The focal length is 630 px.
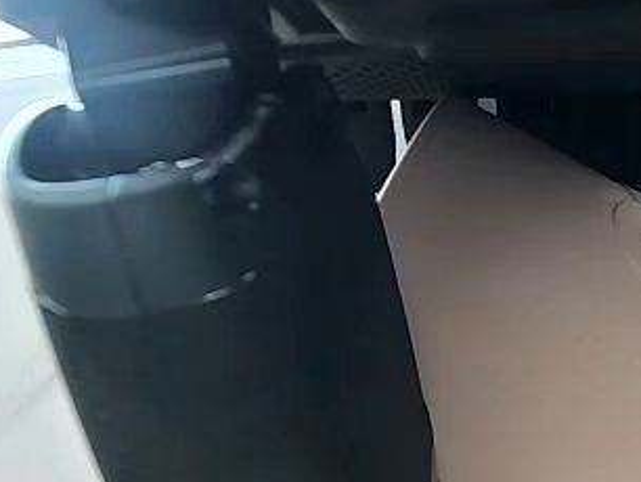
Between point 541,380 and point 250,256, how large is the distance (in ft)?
0.150

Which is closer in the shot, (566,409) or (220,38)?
(220,38)

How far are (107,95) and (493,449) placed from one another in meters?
0.060

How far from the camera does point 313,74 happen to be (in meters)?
0.063

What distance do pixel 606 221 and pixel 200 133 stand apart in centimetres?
5.5

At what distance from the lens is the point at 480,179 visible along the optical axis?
0.084 metres

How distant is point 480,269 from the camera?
8.2cm

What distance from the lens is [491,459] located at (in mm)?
80

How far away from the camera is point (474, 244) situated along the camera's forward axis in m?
0.083

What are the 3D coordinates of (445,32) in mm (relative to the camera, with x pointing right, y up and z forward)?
(11, 18, 56)

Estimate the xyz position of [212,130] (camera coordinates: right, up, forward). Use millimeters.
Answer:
(-9, 9, 56)

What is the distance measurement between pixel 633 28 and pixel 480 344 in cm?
4.4

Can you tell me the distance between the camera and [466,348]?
8.1 centimetres

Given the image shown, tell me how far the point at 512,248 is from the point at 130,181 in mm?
50

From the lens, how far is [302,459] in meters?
0.060

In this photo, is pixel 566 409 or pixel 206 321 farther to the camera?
pixel 566 409

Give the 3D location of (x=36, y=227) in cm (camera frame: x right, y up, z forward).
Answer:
(-2.2, 0.1, 5.6)

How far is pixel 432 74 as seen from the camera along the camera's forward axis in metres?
0.095

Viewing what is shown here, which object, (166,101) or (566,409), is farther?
(566,409)

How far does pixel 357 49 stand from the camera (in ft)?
0.225

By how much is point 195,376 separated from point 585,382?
0.051 meters
